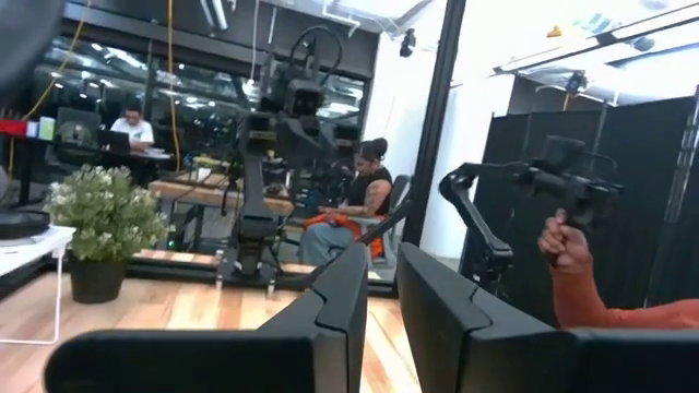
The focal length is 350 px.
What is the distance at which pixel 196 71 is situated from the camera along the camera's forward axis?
4019mm

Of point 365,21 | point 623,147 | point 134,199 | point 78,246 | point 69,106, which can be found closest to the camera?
point 78,246

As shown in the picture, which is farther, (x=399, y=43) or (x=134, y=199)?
(x=399, y=43)

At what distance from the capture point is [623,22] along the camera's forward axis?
278.0 centimetres

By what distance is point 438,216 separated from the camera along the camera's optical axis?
3927 millimetres

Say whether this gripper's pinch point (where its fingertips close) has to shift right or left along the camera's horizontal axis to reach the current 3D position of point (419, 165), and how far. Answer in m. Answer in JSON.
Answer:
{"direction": "right", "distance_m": 0.143}

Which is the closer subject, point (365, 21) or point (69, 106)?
point (69, 106)

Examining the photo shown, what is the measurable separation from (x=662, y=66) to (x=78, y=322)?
434.6cm

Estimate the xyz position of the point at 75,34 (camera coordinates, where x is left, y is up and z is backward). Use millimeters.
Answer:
(2875, 1731, -3644)

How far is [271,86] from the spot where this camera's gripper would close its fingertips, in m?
0.55

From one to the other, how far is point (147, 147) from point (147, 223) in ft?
11.73

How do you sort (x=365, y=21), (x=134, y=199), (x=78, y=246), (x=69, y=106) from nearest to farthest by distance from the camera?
1. (x=78, y=246)
2. (x=134, y=199)
3. (x=69, y=106)
4. (x=365, y=21)

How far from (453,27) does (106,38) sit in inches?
170.66

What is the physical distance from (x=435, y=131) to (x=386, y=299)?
0.39 metres

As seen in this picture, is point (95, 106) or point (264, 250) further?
point (95, 106)

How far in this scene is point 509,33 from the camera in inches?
135.16

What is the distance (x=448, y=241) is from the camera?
3.91 metres

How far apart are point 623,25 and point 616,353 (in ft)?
12.27

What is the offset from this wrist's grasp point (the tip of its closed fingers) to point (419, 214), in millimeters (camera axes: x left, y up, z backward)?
(-145, -13, -697)

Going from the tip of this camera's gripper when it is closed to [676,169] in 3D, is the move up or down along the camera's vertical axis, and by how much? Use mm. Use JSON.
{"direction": "up", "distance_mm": 151}

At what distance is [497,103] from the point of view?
3783mm

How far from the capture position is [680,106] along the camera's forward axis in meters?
1.55

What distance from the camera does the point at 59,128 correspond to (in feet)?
10.98

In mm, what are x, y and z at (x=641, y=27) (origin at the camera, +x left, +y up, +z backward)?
(-2232, 1329, -2693)

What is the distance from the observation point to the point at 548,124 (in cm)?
236.4

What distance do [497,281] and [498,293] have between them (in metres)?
0.03

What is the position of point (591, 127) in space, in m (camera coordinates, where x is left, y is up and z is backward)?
(-1.386, 0.423, -2.026)
